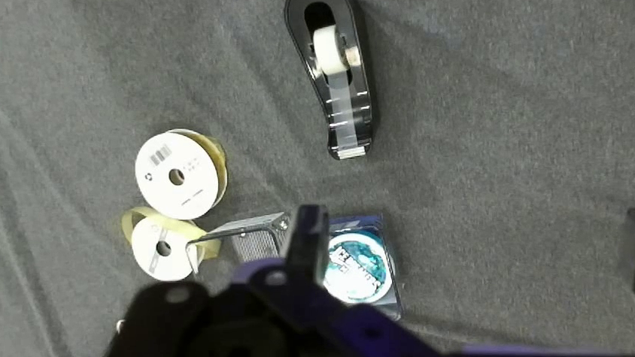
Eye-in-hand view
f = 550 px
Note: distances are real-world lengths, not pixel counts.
Query: how far apart the point at <234, 114> and the point at <90, 184>
Result: 8.4 in.
Query: Is the distance from the camera to the point at <234, 114> smaller than the distance from the camera to the point at <556, 153>? Yes or no?
Result: No.
Query: So how far away from us is the point at <98, 230> in this picture?
Result: 27.8 in.
Query: depth of the point at <593, 308>
Result: 21.3 in.
Query: What depth would a depth sensor at the camera report for the point at <90, 184>?
Result: 27.1 in.
Query: Judging from the image, how far is the point at <589, 156> from the point at <85, 160>?
Result: 21.9 in.
